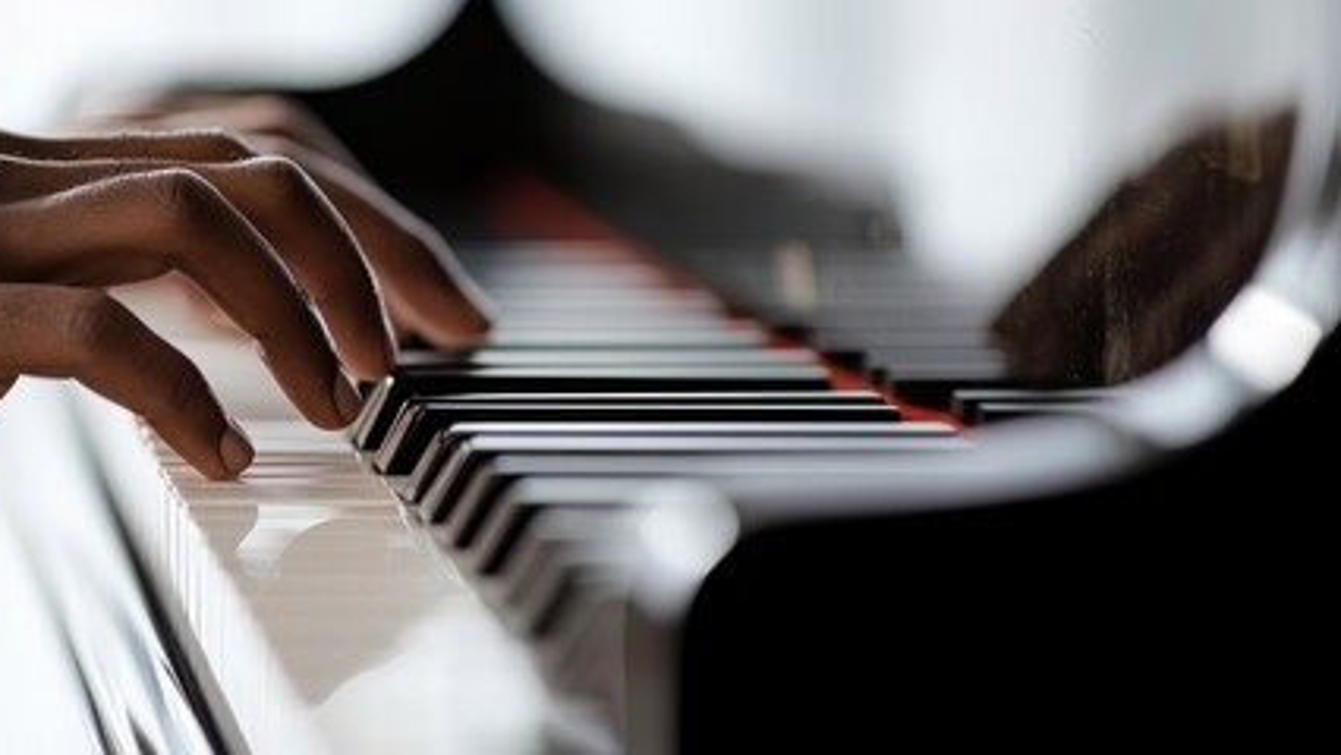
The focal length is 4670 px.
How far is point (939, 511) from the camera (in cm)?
56.1
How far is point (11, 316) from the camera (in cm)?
75.9
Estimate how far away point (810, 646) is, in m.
0.56
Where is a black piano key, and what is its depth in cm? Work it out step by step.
Pixel: (640, 429)
Edge pixels: (395, 486), (949, 429)
Size in the image = sqrt((949 - 395)**2 + (486 - 429)**2) = 557 px
True size ~ 9.0 cm
Distance from the camera = focal length * true size / size in the image = 4670 * 9.0 / 557 = 75.5 cm
